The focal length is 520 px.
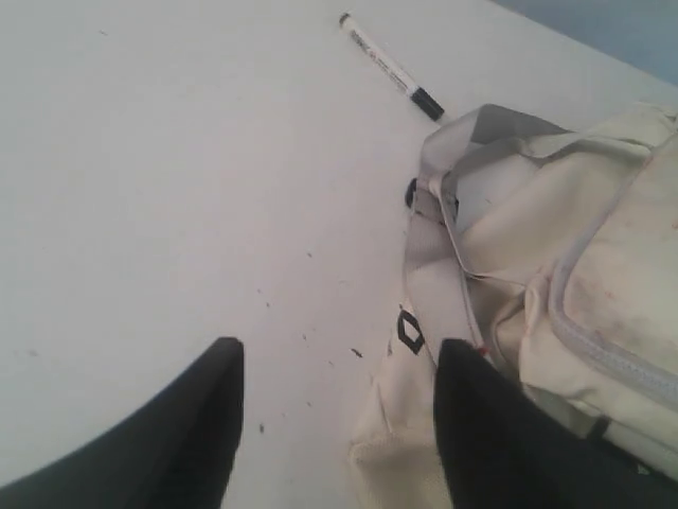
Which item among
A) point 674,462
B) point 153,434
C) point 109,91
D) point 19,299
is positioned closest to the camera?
point 153,434

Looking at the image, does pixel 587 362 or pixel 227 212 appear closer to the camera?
pixel 587 362

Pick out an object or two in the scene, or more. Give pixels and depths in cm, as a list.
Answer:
- grey strap (482, 133): 48.5 cm
- small black buckle (410, 334): 32.3 cm

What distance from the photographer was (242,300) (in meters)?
0.33

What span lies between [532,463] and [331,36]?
1.561 ft

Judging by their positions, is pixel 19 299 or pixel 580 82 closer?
pixel 19 299

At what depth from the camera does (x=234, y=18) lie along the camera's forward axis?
0.45 m

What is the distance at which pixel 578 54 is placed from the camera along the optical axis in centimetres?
69.2

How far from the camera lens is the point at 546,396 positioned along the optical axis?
24.7 centimetres

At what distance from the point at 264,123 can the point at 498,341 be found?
23.8 centimetres

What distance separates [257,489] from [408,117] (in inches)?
13.08

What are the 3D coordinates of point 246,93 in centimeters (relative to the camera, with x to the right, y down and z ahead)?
(-7.2, -11.0, 41.7)

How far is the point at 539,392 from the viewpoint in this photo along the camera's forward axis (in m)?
0.25

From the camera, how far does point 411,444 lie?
11.05 inches

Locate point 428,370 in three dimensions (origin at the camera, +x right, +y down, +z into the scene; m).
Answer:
(0.054, 0.082, 0.309)

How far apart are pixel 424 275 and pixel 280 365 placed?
0.346 feet

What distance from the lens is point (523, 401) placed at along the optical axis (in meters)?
0.09

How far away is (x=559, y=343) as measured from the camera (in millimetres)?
240
